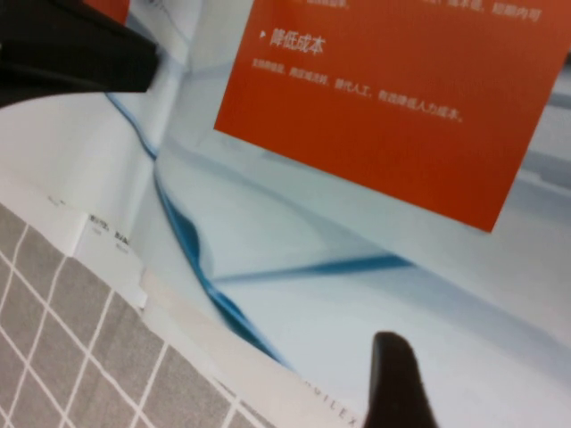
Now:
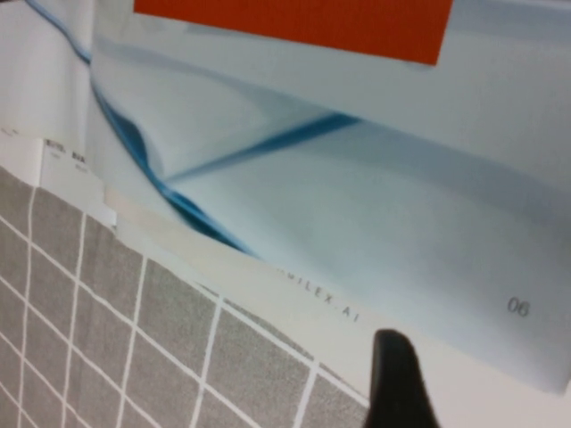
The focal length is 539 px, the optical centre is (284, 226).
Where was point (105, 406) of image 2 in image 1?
out of view
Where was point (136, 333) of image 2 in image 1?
[139, 418]
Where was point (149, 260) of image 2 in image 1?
[170, 347]
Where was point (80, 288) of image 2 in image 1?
[90, 362]
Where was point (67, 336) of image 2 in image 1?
[63, 407]
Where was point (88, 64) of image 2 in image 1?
[154, 160]
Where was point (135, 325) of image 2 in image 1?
[139, 409]
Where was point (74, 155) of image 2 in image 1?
[117, 235]
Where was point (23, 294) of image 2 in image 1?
[26, 356]
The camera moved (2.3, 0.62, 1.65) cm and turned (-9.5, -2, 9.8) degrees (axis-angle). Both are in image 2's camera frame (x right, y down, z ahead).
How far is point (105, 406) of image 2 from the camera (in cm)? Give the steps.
Same point in image 1: out of view, so can't triangulate
Estimated depth: about 27.8 cm
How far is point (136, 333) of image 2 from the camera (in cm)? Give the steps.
Same point in image 1: (139, 418)
Lens distortion: small
Without the rotation = (139, 418) rotated by (9.5, 2, -9.8) degrees = (191, 340)
Disparity in x = 191 - 136 = 55 px
Pixels from centre = 191 - 284 = -93 px
Depth = (focal length * move right - pixels from centre * move ahead) / disparity = (539 * 2.3 - (-93) * 1.65) / 55 = (1239.7 - (-153.45)) / 55 = 1393.15 / 55 = 25.3 cm
